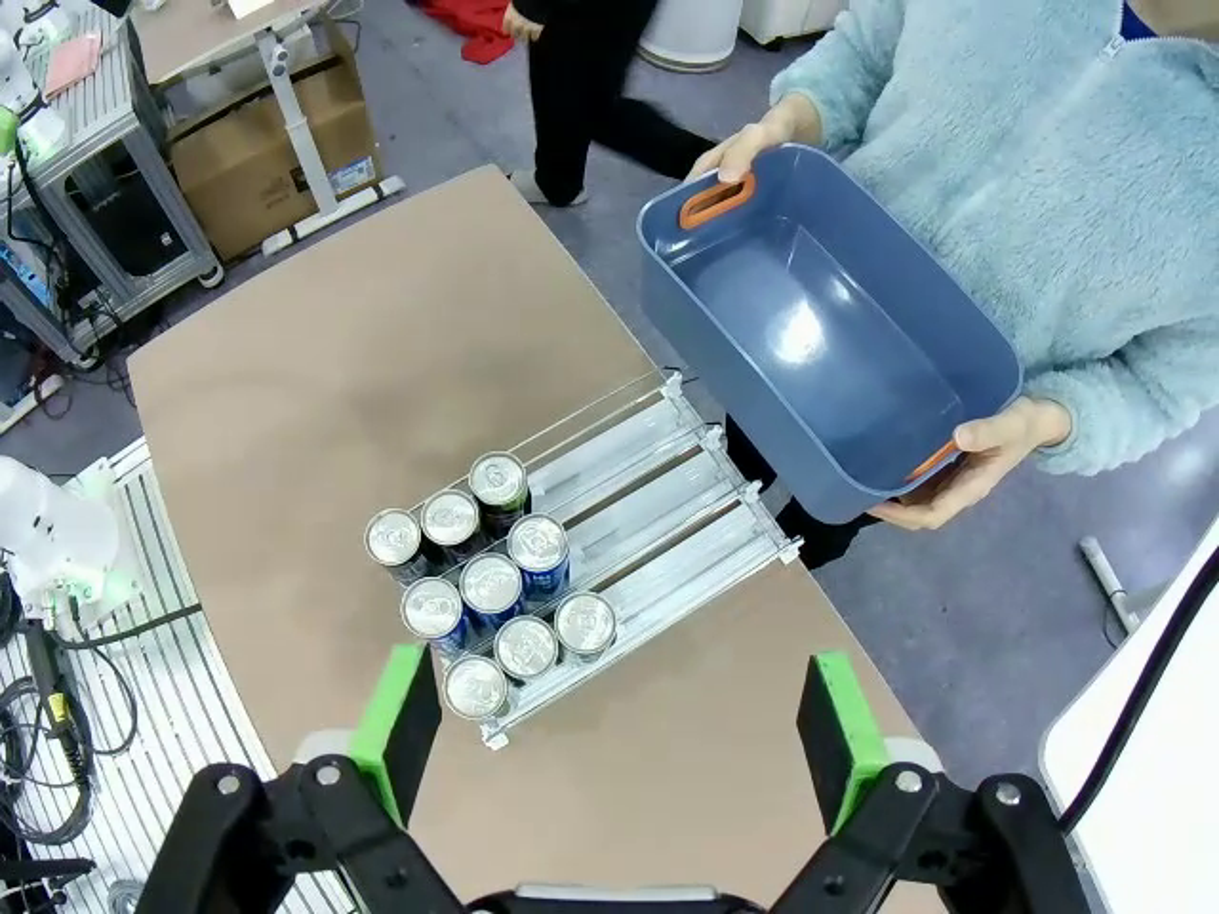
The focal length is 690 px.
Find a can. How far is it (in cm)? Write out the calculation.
Position in the image: (479, 581)
Edges: (475, 560), (511, 618)
Apparent size = √((511 − 475)² + (618 − 560)²) = 68 px
Real size ≈ 5.8 cm
Distance from the camera = focal length × real size ÷ apparent size = 690 × 5.8 ÷ 68 = 58.9 cm
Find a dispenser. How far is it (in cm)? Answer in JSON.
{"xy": [658, 478], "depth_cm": 74.9}
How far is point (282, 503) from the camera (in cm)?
72.0
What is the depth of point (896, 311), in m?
0.537
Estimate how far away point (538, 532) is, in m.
0.577
